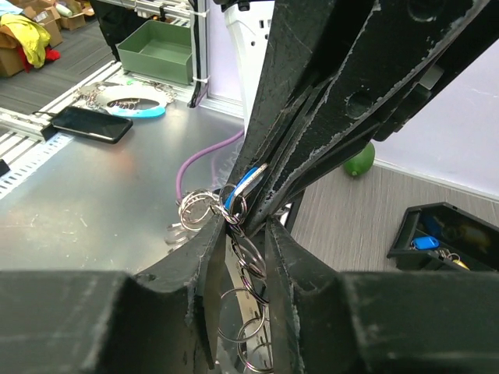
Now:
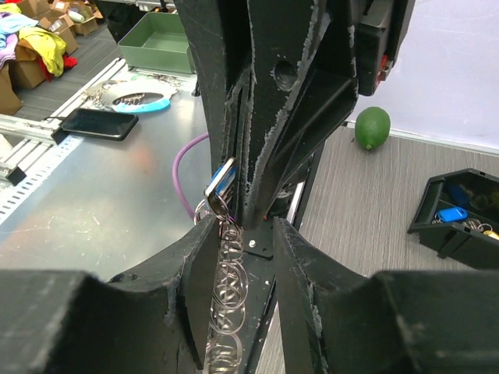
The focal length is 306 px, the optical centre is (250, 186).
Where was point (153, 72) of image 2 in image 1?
[150, 79]
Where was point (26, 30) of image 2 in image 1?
[8, 17]
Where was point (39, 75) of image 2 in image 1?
[17, 64]
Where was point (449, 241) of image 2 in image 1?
[423, 267]
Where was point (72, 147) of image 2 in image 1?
[61, 145]
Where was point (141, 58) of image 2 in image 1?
[138, 64]
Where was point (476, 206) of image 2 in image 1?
[447, 236]
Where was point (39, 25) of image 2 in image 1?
[23, 13]
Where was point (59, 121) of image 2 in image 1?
[49, 117]
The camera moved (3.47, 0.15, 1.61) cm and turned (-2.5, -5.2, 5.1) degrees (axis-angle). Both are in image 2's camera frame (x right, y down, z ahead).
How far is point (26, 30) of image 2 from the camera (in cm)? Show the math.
Same point in image 1: (8, 17)
Lens distortion: small
Corrected for the turn = (8, 17) rotated by (2.5, 5.2, -5.1) degrees = (32, 31)
Parallax in x = 32 - 26 = 6 px, too small to triangulate
Depth ≈ 208.5 cm
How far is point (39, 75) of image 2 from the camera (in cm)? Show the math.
Same point in image 1: (17, 64)
Lens distortion: small
Corrected for the turn = (17, 64) rotated by (2.5, 5.2, -5.1) degrees = (45, 76)
Parallax in x = 45 - 39 = 6 px, too small to triangulate
Depth ≈ 224.2 cm
